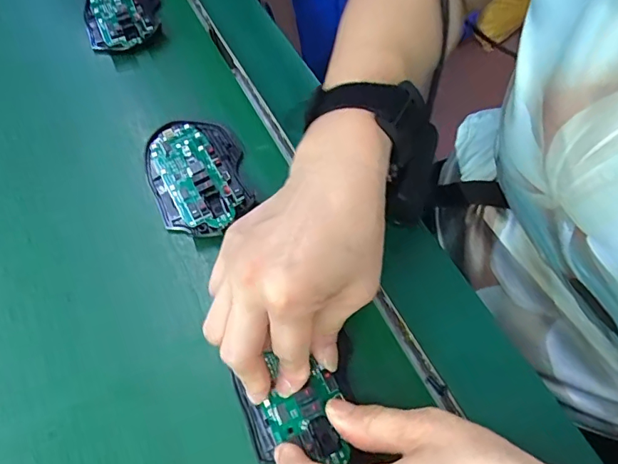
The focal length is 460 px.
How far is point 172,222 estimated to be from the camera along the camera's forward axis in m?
0.335

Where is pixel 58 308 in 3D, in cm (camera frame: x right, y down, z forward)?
(-17.1, 5.2, 30.9)

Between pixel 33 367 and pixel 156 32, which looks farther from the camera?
pixel 156 32

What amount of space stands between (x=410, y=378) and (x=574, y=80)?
7.28 inches

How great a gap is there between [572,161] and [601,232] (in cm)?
3.7

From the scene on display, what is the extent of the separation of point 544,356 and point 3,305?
0.397m

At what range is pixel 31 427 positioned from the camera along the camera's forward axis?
10.63 inches

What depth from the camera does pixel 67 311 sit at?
0.306 metres

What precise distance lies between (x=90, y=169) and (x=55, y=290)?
0.877m

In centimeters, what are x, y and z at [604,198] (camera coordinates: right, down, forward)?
(13.7, -1.6, 22.3)

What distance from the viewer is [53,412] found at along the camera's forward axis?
0.274 metres

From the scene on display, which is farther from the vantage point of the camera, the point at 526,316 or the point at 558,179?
the point at 526,316

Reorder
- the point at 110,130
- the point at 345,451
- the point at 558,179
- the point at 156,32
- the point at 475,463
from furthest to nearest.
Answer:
the point at 110,130, the point at 156,32, the point at 345,451, the point at 558,179, the point at 475,463

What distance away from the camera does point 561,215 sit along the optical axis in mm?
245

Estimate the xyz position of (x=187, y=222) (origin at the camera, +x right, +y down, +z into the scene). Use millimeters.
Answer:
(-88, -7, 330)

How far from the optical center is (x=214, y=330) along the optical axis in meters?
0.246

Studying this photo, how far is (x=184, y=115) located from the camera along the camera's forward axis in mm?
1090

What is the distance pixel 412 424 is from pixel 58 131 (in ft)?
3.400

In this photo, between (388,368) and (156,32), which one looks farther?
(156,32)

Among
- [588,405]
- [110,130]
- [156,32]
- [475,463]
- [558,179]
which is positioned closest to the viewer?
[475,463]

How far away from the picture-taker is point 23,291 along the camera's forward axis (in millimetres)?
318

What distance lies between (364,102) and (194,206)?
143 mm

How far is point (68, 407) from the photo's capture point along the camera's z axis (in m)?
0.275
